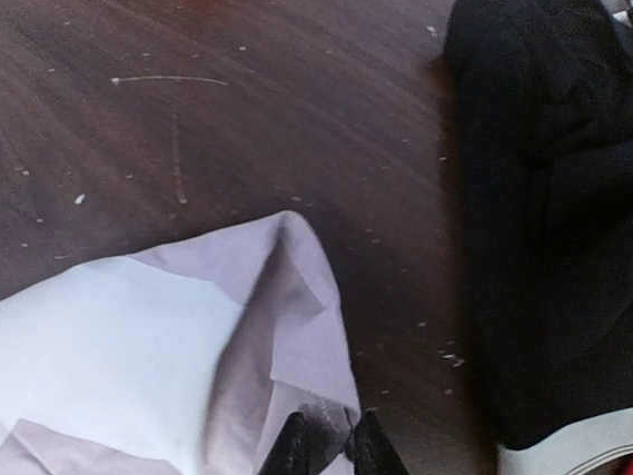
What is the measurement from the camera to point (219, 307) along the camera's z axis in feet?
0.366

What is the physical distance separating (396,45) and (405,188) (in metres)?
0.071

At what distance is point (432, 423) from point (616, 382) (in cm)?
8.3

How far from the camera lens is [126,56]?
143mm

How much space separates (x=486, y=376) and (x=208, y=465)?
112 millimetres

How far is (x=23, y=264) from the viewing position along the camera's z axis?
0.126m

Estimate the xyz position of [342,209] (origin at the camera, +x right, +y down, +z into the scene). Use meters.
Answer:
(0.010, -0.011, 0.143)

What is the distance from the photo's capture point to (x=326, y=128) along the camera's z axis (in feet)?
0.484

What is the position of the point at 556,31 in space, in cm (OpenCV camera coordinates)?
(10.3, -8.8, 12.3)

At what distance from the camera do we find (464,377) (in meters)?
0.139

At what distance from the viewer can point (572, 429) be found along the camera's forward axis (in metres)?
0.120

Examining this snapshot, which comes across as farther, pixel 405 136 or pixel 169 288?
pixel 405 136

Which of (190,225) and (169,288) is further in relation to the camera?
(190,225)

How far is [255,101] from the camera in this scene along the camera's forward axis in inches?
5.75

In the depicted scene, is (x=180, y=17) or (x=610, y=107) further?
(x=180, y=17)

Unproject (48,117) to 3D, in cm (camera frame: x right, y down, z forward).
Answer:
(-12.2, -5.3, 13.6)

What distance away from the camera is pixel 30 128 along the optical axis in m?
0.134

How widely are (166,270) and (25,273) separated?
7.5cm

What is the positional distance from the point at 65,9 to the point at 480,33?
207 mm

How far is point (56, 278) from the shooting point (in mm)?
118

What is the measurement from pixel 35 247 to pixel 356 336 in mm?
137
